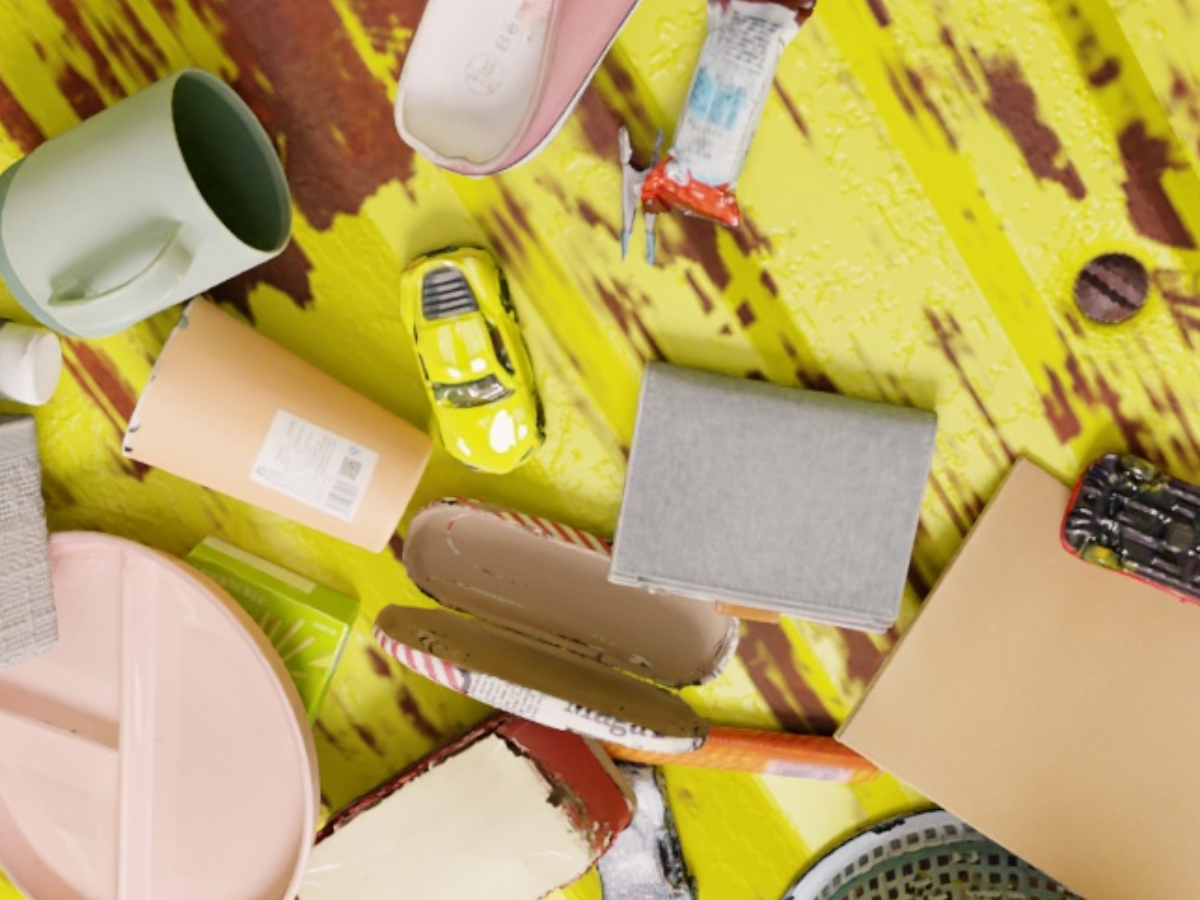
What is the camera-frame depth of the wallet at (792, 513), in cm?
75.6
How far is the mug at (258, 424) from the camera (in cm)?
76.4
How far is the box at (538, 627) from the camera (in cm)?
78.1
